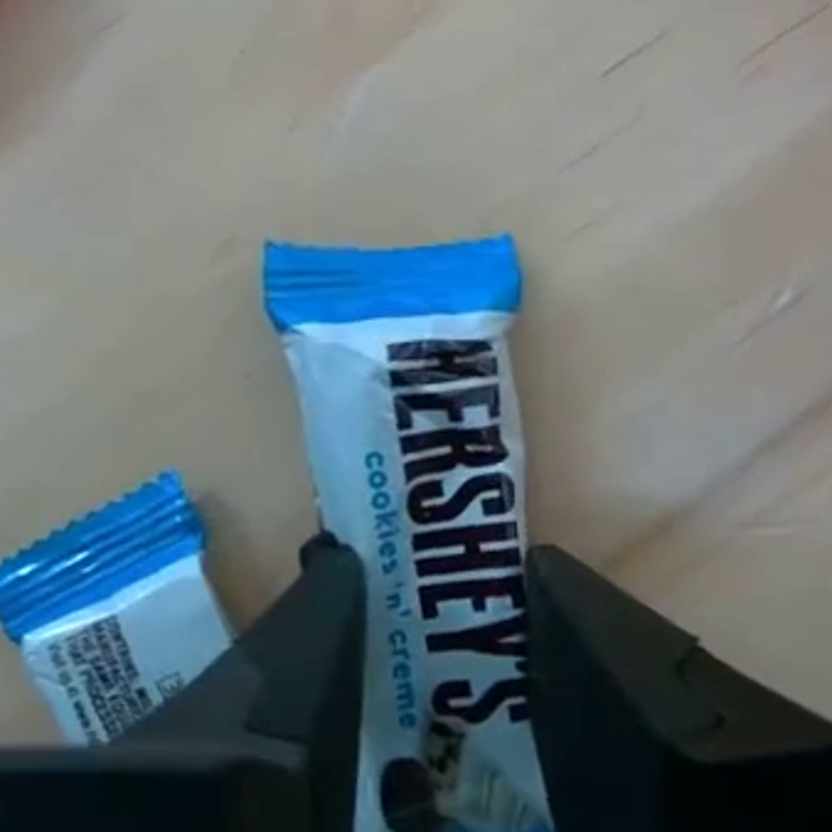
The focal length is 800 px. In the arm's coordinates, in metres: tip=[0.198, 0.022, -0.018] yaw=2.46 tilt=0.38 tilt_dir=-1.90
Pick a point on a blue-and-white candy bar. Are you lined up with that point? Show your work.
Blue-and-white candy bar: pixel (404, 382)
Spot straight below the gripper: (437, 579)
Gap right in the picture ≈ -0.003 m
Gap up in the picture ≈ 0.026 m
Picture right, in the arm's axes = (cos(yaw), sin(yaw)) = (cos(2.46), sin(2.46)) = (-0.777, 0.630)
Picture up, in the arm's axes = (-sin(yaw), cos(yaw)) = (-0.630, -0.777)
Move = gap right × picture right + gap up × picture up = -0.003 × (-0.777, 0.630) + 0.026 × (-0.630, -0.777) = (-0.014, -0.022) m
Goal = tip + move = (0.198, 0.022) + (-0.014, -0.022) = (0.184, 0.000) m
Distance to move = √((-0.014)² + (-0.022)²) = 0.026 m
Lined up (within 0.02 m)? 0.026 ≥ 0.02, so no
